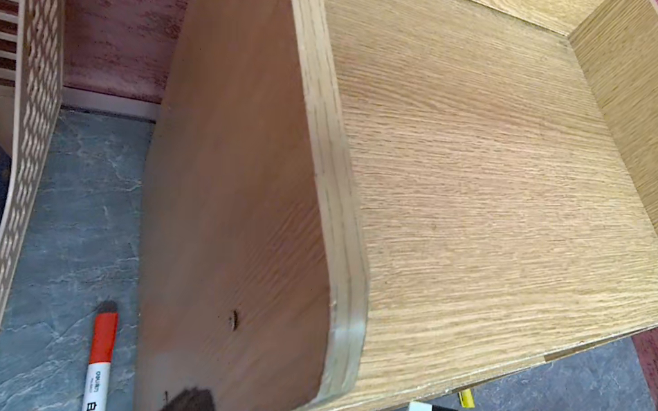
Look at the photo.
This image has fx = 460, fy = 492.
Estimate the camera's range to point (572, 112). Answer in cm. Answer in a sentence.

The depth of point (572, 112) is 34.2 cm.

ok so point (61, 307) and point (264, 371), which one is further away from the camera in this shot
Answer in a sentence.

Of point (61, 307) and point (264, 371), the camera is farther from point (61, 307).

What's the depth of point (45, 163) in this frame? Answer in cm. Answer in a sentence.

The estimated depth of point (45, 163) from the camera is 51.4 cm.

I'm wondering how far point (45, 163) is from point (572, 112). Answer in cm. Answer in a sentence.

Point (45, 163) lies at a distance from point (572, 112) of about 48.7 cm.

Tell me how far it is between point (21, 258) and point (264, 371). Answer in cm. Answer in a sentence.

The estimated distance from point (264, 371) to point (21, 258) is 39.9 cm.

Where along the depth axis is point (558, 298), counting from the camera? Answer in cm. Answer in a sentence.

The camera sees point (558, 298) at a depth of 25.3 cm.

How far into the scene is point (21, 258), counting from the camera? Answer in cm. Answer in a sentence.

The estimated depth of point (21, 258) from the camera is 47.8 cm.

